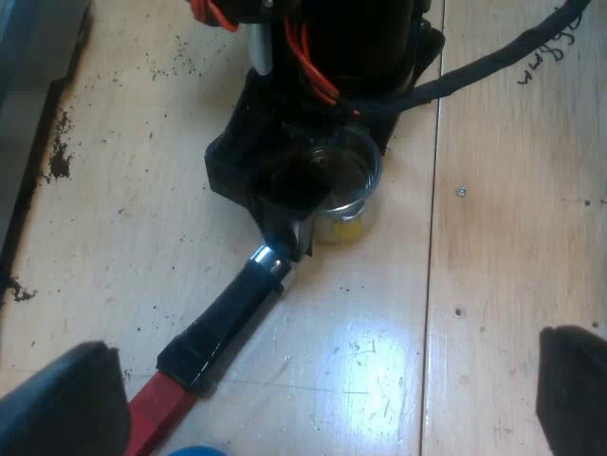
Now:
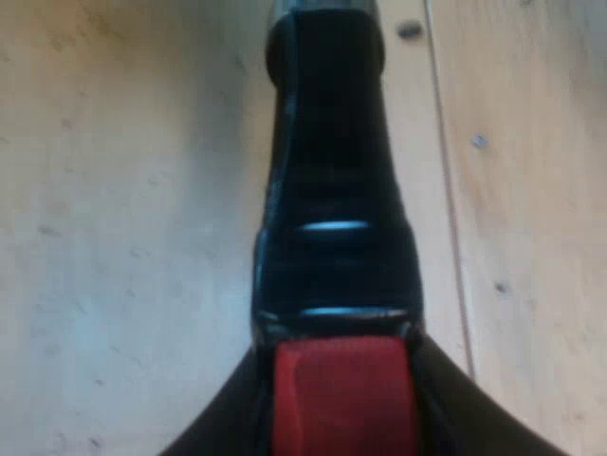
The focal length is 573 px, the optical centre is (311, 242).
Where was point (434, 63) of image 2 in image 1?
[437, 126]
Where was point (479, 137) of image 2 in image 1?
[462, 189]
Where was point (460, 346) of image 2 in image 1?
[419, 354]
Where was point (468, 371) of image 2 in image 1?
[420, 376]
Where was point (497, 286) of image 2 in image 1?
[456, 310]
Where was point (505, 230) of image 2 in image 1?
[472, 266]
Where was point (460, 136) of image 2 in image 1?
[447, 186]
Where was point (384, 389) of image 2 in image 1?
moved
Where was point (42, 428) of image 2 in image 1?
hidden
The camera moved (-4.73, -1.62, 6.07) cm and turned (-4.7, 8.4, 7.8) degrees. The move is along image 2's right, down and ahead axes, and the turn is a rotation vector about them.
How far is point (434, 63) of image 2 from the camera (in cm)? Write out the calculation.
In image 1: (437, 126)
Lens distortion: small
Without the rotation = (437, 126) rotated by (4.7, -8.4, -7.8) degrees = (333, 68)
Parallax in x = 333 − 434 = -101 px
Pixels from centre = 333 − 311 = 22 px
Depth = (focal length × move right − pixels from centre × move ahead) ÷ parallax = (573 × (-4.73) − 22 × 6.07) ÷ (-101) = (-2710.29 − 133.54) ÷ (-101) = -2843.83 ÷ (-101) = 28.2 cm
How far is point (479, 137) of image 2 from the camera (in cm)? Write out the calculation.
In image 1: (462, 189)
Lens distortion: small
Without the rotation = (462, 189) rotated by (4.7, -8.4, -7.8) degrees = (365, 129)
Parallax in x = 365 − 479 = -114 px
Pixels from centre = 365 − 311 = 54 px
Depth = (focal length × move right − pixels from centre × move ahead) ÷ parallax = (573 × (-4.73) − 54 × 6.07) ÷ (-114) = (-2710.29 − 327.78) ÷ (-114) = -3038.07 ÷ (-114) = 26.6 cm
